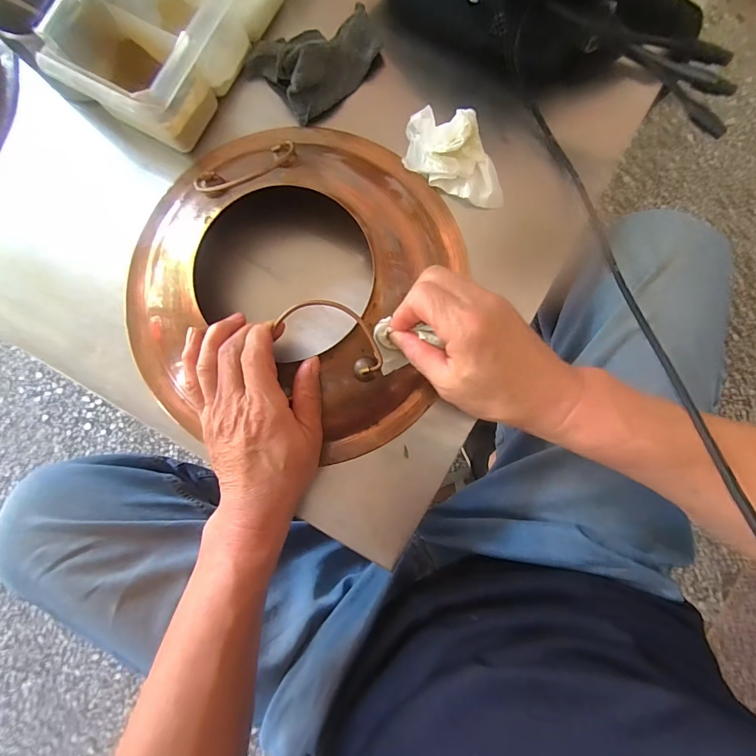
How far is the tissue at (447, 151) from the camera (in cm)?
33.0
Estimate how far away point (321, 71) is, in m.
0.330
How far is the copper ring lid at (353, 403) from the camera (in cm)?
32.4
